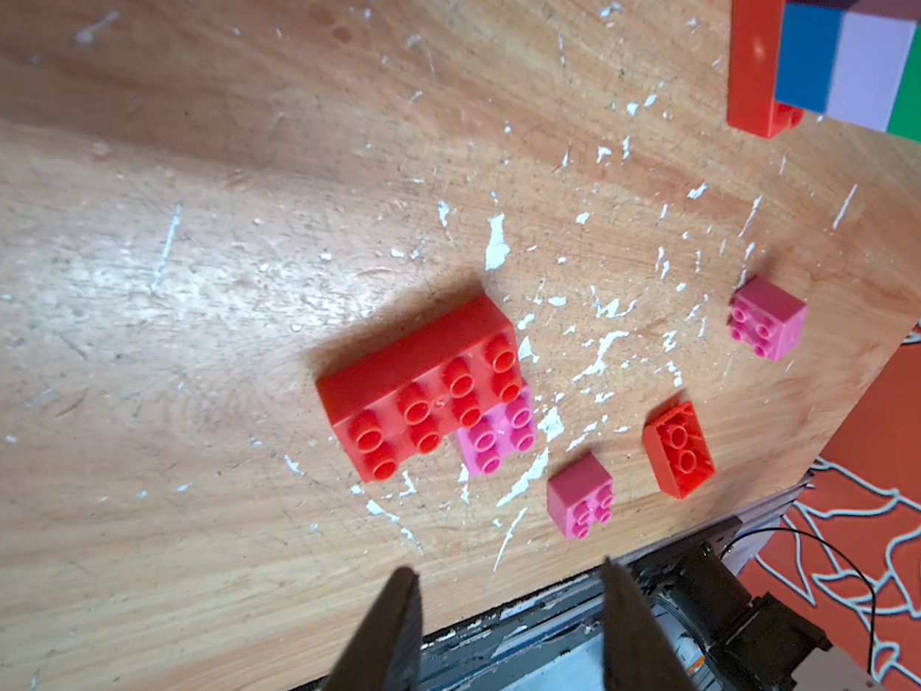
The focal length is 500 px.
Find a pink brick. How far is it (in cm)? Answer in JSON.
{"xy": [580, 487], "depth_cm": 26.5}
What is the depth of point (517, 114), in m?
0.145
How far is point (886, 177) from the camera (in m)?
0.313
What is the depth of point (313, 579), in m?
0.202
